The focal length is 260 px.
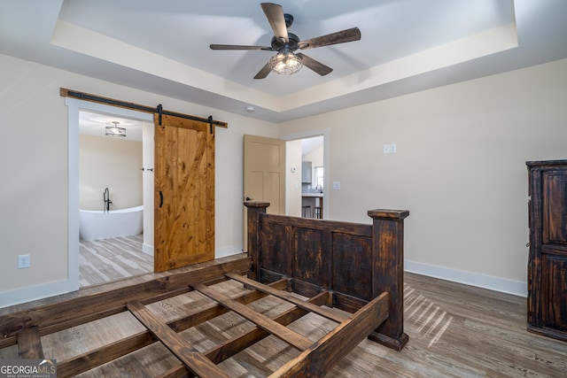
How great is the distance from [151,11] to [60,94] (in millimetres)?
1421

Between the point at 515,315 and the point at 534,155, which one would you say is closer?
the point at 515,315

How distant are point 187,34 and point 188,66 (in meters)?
0.69

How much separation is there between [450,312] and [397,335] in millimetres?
910

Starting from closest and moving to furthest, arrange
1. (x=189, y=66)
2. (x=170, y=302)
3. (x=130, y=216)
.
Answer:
1. (x=170, y=302)
2. (x=189, y=66)
3. (x=130, y=216)

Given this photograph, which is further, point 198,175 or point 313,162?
point 313,162

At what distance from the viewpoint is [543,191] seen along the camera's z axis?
1.89 m

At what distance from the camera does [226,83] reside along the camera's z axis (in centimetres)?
344

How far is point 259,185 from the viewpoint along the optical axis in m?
4.54

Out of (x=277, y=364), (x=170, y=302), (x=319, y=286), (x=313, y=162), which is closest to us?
(x=277, y=364)

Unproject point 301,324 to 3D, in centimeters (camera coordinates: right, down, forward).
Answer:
(14, 107, 203)

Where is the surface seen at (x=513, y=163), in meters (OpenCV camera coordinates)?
(2.39, -0.27, 2.67)

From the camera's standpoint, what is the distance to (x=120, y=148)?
21.6 feet

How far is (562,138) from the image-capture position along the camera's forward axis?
8.01ft

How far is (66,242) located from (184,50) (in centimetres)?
239

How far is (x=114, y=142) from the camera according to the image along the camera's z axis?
6.51m

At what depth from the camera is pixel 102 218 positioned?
17.2ft

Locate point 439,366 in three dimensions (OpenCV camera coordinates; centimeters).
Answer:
(95, 108, 155)

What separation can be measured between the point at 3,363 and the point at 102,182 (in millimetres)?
6107

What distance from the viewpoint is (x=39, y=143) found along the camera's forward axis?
8.39ft

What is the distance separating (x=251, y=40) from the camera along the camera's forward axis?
98.7 inches

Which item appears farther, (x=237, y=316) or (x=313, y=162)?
(x=313, y=162)

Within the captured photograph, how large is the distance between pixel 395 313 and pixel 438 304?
107cm
